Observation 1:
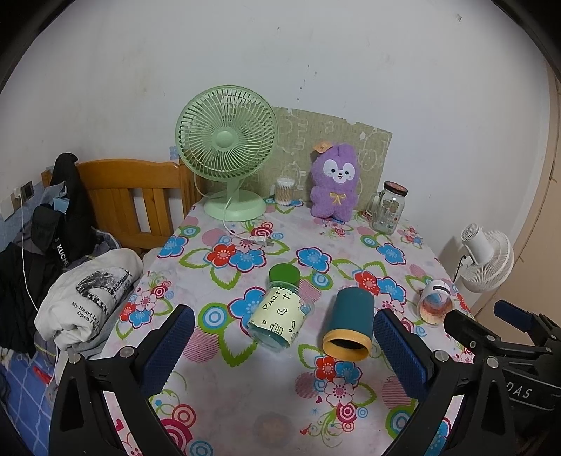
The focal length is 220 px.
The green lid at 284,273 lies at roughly 33.8 cm from the camera.
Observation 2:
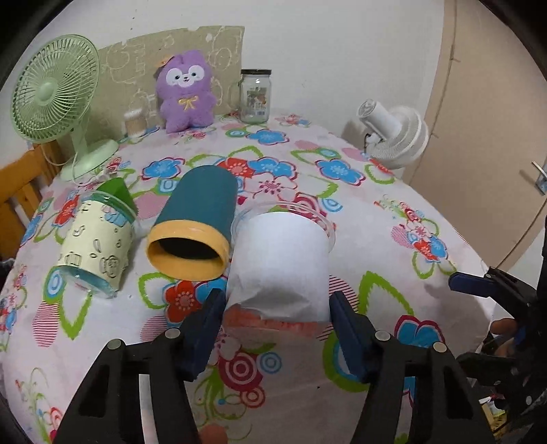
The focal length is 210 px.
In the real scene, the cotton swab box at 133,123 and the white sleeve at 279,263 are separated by 53.6 cm, point to point.
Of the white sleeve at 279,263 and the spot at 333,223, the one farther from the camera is the spot at 333,223.
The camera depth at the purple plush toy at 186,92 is 35.8 cm.
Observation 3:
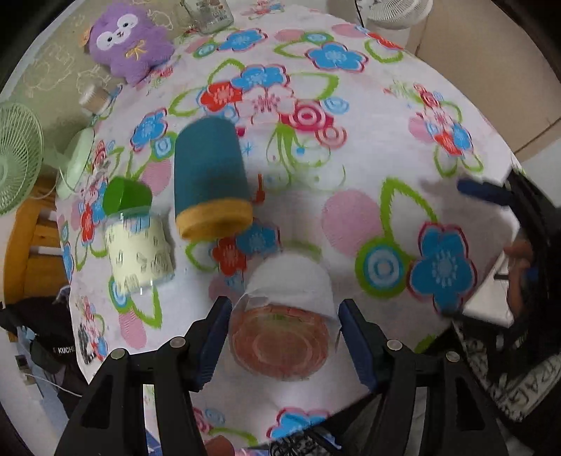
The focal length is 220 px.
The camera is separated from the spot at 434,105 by 17.6 cm.
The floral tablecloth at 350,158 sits 18.8 cm from the camera.
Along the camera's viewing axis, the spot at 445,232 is 16.6 cm out.
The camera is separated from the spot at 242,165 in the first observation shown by 42.9 cm.
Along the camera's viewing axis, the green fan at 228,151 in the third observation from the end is 39.6 cm out.
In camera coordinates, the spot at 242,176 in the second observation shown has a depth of 28.0 cm.
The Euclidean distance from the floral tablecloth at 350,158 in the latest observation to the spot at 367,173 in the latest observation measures 2.2 cm.
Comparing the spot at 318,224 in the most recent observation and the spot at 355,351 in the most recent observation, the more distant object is the spot at 318,224 in the most recent observation.
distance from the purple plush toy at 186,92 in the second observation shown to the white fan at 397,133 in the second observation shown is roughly 68.5 cm
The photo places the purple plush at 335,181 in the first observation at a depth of 55.2 cm.
